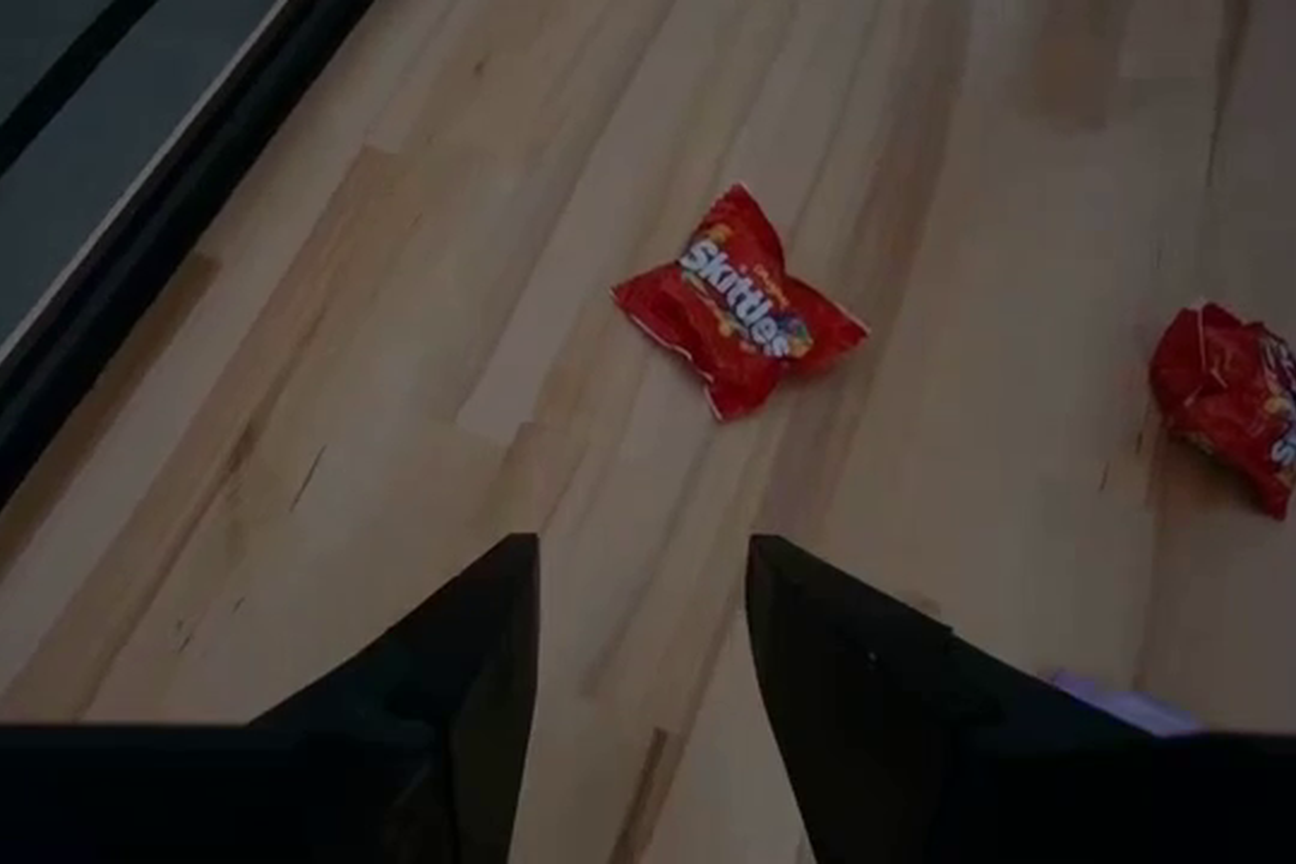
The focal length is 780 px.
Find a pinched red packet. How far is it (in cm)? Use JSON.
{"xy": [716, 303], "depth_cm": 29.6}
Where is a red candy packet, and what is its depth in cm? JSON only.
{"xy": [1230, 387], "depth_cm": 28.2}
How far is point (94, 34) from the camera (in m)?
1.474
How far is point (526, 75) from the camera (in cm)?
35.4
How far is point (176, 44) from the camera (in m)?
1.475
